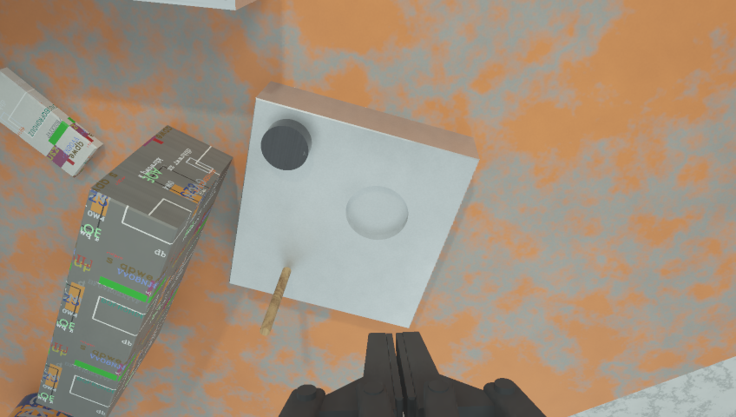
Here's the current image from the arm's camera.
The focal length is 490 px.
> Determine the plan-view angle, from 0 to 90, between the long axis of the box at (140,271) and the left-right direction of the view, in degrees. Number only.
62
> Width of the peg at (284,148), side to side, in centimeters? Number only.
2
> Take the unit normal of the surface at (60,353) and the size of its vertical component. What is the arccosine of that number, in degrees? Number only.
0
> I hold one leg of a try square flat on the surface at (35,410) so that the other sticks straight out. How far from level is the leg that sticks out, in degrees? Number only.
0
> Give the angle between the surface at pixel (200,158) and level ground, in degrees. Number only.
90
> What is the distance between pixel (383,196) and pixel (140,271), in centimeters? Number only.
11
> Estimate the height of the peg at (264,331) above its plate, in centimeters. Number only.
4
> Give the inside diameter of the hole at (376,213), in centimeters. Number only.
3
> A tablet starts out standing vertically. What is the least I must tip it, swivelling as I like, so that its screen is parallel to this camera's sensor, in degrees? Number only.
60
